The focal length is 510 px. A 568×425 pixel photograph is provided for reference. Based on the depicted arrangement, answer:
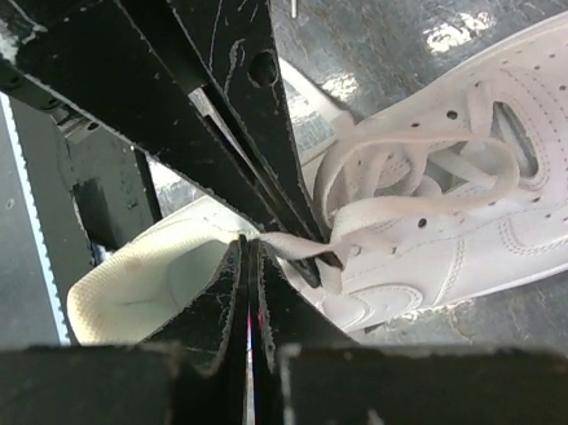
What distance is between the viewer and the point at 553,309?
0.242m

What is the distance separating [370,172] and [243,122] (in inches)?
2.78

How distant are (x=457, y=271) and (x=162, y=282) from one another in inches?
5.45

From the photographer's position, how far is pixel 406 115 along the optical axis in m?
0.194

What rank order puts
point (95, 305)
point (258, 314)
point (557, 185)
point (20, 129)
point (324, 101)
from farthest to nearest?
point (20, 129), point (324, 101), point (95, 305), point (557, 185), point (258, 314)

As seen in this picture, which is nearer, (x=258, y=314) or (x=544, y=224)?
(x=258, y=314)

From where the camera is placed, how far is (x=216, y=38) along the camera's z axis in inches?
4.05

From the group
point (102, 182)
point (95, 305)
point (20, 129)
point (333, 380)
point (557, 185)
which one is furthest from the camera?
point (20, 129)

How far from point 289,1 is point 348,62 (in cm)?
5.3

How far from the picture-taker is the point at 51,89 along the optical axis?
0.294ft

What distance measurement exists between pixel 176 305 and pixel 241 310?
182 millimetres

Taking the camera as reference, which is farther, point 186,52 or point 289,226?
point 289,226

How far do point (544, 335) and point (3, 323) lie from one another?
413 millimetres

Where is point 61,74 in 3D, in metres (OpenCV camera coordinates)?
(-0.040, -0.025, 0.087)

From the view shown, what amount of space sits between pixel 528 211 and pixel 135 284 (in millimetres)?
170

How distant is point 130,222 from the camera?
35.6cm

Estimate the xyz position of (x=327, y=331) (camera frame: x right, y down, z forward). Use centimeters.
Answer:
(0.7, 2.0, 8.5)

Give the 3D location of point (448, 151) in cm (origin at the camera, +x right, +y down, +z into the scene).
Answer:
(5.8, -2.2, 18.2)

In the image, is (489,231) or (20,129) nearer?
(489,231)

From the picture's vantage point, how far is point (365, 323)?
0.222 meters

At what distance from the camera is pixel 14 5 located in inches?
3.10

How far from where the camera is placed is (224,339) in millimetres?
80

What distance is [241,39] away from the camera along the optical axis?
10.7 cm
